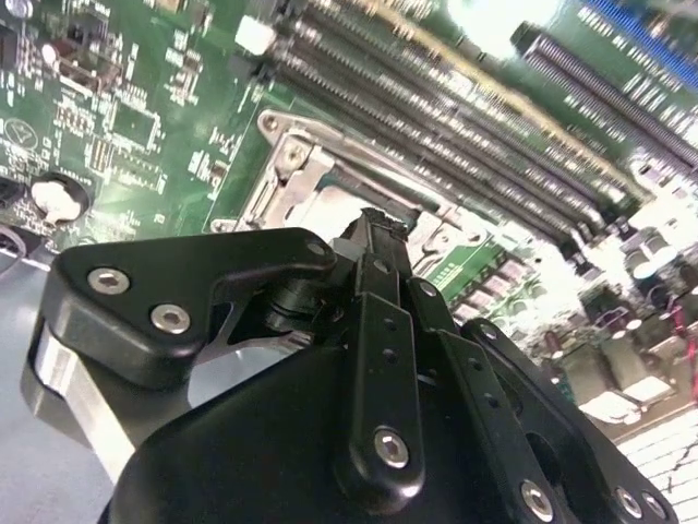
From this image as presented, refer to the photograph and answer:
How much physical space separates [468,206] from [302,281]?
0.093 meters

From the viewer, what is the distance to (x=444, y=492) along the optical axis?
0.220 feet

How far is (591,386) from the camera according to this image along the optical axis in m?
0.205

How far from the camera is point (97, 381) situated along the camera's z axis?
65mm

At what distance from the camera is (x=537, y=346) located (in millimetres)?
222

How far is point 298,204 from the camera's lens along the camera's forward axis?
0.566 ft

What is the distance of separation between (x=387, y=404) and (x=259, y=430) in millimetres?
21

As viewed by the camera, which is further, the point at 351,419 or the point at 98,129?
the point at 98,129

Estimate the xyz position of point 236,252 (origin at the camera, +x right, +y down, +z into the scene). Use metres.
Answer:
(-0.024, -0.002, 0.093)

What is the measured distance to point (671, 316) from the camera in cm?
17.8

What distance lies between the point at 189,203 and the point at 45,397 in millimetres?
121

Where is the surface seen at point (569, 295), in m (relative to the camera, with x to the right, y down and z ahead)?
(0.104, 0.016, 0.200)

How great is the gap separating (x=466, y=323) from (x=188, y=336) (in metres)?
0.078

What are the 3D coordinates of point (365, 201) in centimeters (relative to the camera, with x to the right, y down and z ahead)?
(0.7, -2.3, 16.8)

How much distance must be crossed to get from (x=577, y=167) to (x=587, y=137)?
11mm

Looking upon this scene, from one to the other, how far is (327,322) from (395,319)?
0.074 feet

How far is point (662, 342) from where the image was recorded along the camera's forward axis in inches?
7.56

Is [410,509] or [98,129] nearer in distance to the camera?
[410,509]

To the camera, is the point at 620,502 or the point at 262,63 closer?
the point at 620,502

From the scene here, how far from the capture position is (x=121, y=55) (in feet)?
0.486

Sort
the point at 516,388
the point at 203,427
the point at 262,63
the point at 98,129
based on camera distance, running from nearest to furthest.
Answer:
1. the point at 203,427
2. the point at 516,388
3. the point at 262,63
4. the point at 98,129

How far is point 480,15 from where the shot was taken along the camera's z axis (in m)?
0.132

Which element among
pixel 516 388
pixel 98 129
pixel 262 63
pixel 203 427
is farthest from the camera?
pixel 98 129
